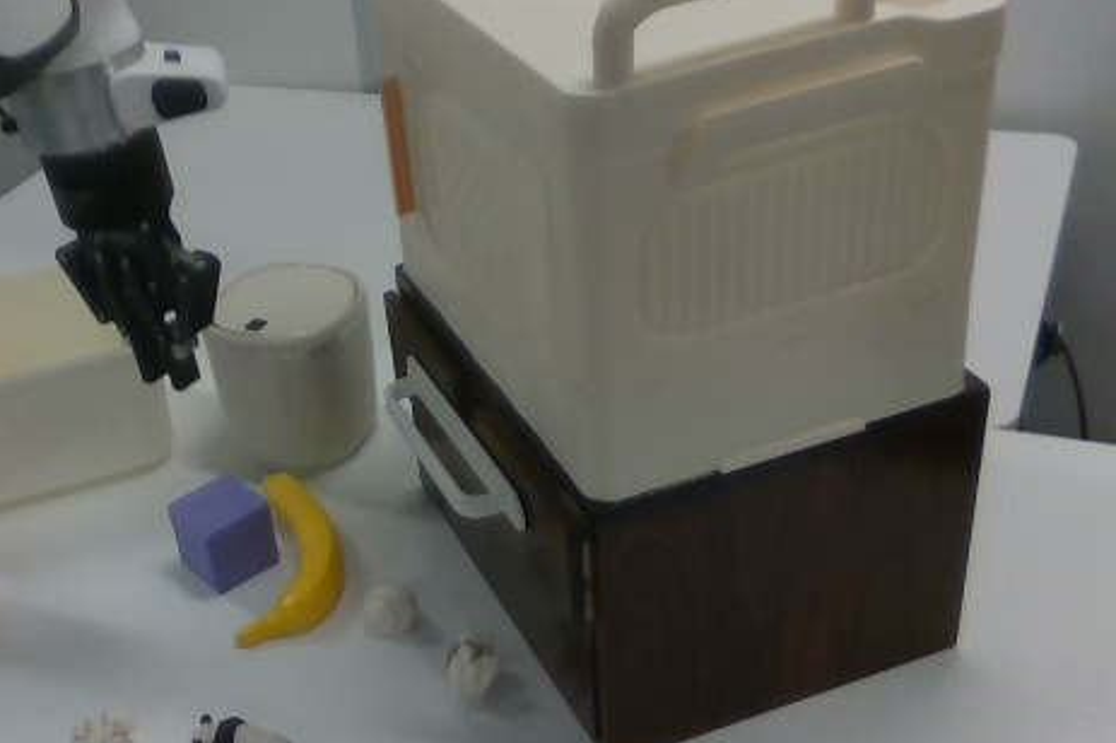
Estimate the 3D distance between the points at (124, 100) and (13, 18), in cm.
10.3
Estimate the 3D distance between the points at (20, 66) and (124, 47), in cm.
9.3
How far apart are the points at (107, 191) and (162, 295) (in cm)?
8.8
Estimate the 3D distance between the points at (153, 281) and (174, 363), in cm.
6.3
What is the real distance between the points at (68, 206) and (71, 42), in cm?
10.7
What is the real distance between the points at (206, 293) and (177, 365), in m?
0.07
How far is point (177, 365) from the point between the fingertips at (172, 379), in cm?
2.8
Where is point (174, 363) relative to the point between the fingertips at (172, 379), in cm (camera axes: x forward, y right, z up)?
-2.8, 0.5, 1.0
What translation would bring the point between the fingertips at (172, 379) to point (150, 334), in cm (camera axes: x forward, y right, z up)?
-0.6, -1.4, 3.1
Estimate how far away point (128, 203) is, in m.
0.89
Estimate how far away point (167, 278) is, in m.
0.93
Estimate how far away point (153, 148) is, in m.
0.89
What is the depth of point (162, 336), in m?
0.95
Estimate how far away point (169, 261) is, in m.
0.91
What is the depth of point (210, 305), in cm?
93.4
